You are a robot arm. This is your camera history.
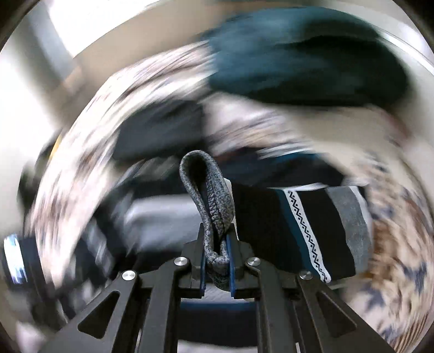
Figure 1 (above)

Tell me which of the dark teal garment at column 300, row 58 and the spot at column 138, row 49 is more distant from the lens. spot at column 138, row 49
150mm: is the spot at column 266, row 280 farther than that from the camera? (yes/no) No.
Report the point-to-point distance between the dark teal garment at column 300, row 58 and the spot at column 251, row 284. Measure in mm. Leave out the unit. 539
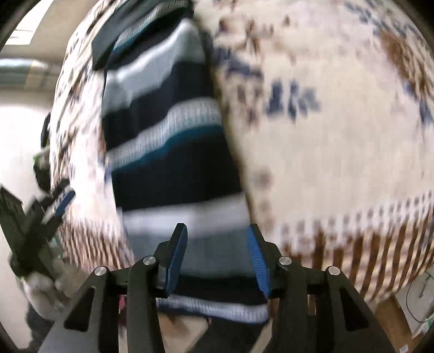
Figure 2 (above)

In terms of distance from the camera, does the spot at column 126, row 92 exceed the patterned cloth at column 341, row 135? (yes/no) Yes.
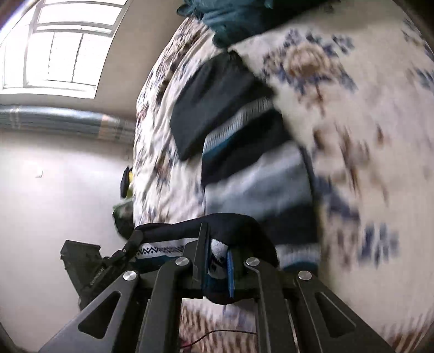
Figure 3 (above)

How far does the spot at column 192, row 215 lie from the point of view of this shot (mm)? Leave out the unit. 451
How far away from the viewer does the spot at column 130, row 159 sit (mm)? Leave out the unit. 2005
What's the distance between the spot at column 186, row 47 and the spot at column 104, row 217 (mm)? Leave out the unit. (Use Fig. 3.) 1898
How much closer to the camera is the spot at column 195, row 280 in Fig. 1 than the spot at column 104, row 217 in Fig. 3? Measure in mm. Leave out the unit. 1575
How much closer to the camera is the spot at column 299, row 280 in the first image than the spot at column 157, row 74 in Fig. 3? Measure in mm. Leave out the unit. 937
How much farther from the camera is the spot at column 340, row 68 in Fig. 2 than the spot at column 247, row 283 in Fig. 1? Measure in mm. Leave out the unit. 99
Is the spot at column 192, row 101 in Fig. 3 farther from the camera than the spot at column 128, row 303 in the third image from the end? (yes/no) Yes.
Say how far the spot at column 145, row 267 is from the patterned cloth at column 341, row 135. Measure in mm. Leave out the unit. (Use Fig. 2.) 250
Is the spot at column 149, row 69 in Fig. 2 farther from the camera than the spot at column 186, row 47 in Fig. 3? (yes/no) No.
